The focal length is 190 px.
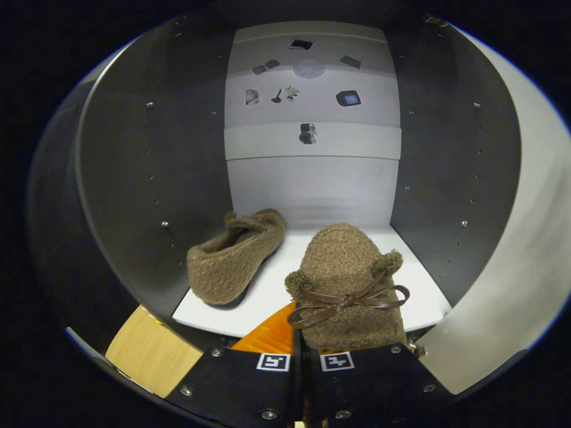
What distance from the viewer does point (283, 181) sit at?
0.372 metres

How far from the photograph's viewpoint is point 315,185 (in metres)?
0.369

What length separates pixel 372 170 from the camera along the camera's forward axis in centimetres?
34.2

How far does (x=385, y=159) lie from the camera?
32.8cm

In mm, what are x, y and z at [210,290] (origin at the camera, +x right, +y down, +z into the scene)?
(-76, 85, 170)

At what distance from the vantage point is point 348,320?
8.8 cm

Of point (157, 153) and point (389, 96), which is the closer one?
point (157, 153)

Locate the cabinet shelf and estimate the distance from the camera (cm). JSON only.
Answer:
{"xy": [423, 297], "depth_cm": 17.3}

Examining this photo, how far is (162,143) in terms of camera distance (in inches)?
7.10

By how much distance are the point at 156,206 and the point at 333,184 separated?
0.303m

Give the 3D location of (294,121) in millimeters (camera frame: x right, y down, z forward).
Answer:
(13, -197, 324)

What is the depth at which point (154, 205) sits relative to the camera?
178mm

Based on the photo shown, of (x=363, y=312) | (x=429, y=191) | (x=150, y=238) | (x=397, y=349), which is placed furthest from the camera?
(x=429, y=191)

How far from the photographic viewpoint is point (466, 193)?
0.141m

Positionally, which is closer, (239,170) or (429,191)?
(429,191)

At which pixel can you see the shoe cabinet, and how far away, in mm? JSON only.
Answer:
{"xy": [155, 179], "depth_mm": 178}

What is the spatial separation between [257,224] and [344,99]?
0.303 meters

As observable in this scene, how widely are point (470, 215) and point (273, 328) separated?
219 millimetres

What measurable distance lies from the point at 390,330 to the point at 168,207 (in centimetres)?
24.7
